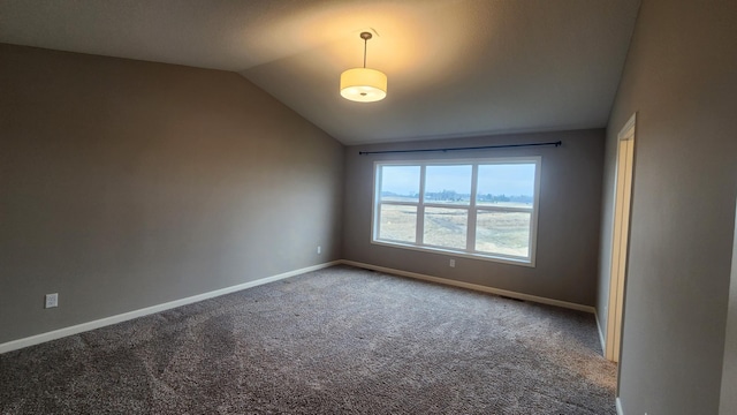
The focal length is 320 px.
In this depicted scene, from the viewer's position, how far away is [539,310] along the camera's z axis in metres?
3.94

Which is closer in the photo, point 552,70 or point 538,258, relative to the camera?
point 552,70

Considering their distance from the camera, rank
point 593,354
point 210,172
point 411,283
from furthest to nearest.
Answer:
point 411,283 > point 210,172 > point 593,354

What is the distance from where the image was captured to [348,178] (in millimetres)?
6027

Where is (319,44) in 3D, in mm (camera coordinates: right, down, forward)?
(-465, -1548, 3084)

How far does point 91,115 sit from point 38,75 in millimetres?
422

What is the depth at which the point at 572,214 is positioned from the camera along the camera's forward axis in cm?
407

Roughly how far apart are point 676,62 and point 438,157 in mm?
3755

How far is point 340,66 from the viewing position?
136 inches

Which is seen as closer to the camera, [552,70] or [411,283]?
[552,70]

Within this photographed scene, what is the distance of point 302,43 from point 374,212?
3288 mm

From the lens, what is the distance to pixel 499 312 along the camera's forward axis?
3807mm

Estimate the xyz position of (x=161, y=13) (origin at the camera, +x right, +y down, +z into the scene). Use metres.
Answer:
(-1.44, -1.35, 2.26)

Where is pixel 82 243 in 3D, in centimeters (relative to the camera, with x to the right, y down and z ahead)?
(-260, 33, 295)

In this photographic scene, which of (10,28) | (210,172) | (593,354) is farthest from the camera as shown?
(210,172)

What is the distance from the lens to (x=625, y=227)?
261 centimetres

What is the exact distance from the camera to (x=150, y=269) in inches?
135

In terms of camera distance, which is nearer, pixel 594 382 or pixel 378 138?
pixel 594 382

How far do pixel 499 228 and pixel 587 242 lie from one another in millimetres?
1071

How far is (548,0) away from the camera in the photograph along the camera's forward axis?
7.41 ft

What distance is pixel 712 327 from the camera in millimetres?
934

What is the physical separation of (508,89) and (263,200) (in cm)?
337

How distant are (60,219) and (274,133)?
2543 millimetres
